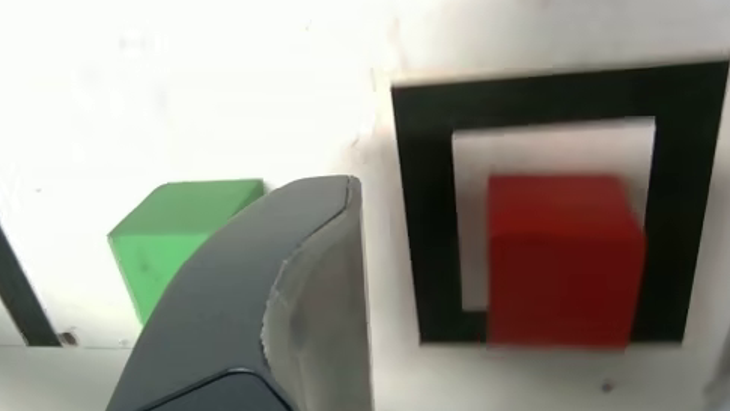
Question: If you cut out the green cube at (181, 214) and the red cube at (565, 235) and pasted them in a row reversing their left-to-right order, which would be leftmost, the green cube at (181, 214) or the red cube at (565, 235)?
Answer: the red cube

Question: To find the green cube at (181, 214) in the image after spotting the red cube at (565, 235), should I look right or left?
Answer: left

